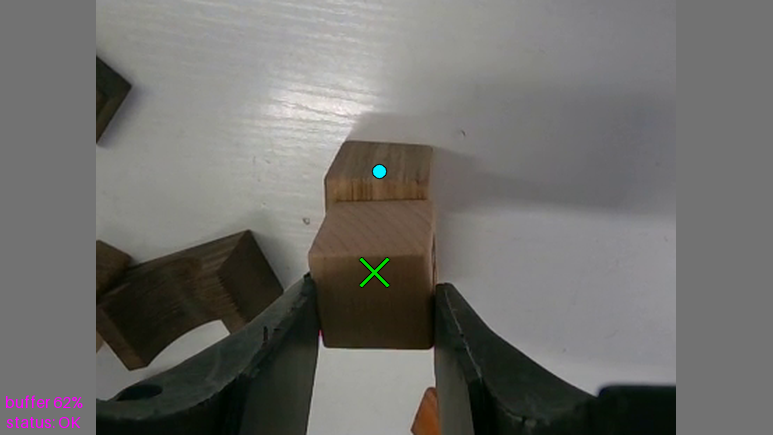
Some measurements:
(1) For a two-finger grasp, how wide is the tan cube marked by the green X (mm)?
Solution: 30 millimeters
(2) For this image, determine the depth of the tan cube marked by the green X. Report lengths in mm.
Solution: 133 millimeters
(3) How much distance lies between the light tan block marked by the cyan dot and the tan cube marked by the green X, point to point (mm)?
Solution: 39 millimeters
